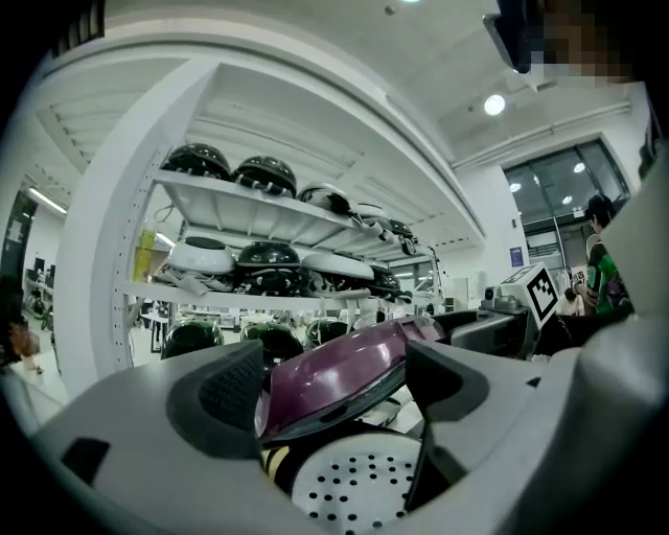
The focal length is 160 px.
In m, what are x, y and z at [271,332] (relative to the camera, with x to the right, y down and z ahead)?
(-0.329, 0.341, 0.723)

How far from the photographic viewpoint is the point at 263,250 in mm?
613

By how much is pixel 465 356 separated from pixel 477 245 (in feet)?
15.177

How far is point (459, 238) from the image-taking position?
352.6 centimetres

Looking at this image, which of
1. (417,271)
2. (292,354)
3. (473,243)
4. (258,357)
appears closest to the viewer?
(258,357)

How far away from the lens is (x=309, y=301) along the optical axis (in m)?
0.641

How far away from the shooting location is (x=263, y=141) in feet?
4.181

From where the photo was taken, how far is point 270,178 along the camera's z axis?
0.562 m

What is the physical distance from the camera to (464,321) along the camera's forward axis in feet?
0.652

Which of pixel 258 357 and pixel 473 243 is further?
pixel 473 243

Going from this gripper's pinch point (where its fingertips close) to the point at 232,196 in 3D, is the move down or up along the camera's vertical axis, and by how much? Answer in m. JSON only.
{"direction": "up", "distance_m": 0.324}

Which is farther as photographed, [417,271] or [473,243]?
[417,271]

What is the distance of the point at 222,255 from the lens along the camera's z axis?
548 mm

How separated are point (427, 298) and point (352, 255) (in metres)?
0.809

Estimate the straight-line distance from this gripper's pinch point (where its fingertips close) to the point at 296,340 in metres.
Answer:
0.764

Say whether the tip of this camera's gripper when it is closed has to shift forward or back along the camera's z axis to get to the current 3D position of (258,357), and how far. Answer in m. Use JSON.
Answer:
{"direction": "back", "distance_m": 0.019}

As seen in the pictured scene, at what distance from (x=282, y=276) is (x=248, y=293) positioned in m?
0.147

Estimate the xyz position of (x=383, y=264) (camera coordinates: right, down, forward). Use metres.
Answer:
(0.543, 0.000, 1.818)

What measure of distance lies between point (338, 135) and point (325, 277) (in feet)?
3.607

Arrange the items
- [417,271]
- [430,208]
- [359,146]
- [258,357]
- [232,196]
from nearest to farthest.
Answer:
[258,357] < [232,196] < [359,146] < [430,208] < [417,271]

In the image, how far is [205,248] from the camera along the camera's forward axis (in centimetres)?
50.0

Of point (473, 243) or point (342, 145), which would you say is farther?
point (473, 243)

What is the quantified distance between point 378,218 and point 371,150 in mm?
751

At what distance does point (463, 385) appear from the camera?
4.7cm

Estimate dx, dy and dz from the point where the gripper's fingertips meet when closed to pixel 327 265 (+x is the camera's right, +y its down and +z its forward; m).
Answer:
(-0.052, -0.048, 0.637)

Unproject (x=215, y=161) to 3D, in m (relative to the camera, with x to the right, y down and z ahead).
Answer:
(-0.508, -0.435, 0.495)

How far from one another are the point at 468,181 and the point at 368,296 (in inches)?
209.85
